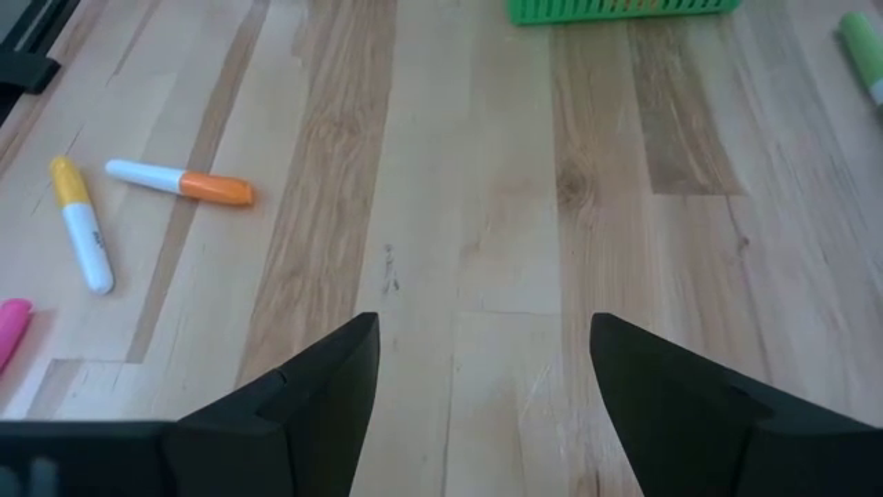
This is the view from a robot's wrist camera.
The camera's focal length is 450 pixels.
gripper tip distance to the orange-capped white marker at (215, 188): 17 cm.
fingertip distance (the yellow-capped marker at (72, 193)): 23 cm.
